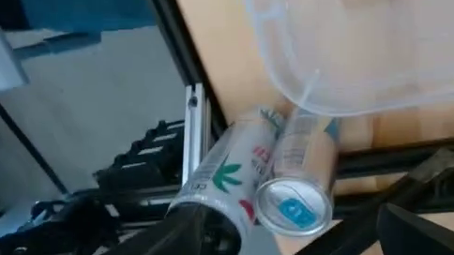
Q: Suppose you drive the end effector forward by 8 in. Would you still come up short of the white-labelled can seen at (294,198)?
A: no
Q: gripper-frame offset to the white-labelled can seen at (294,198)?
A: right by 0.3 in, down by 1.4 in and forward by 3.3 in
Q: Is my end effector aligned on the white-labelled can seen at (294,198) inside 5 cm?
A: yes
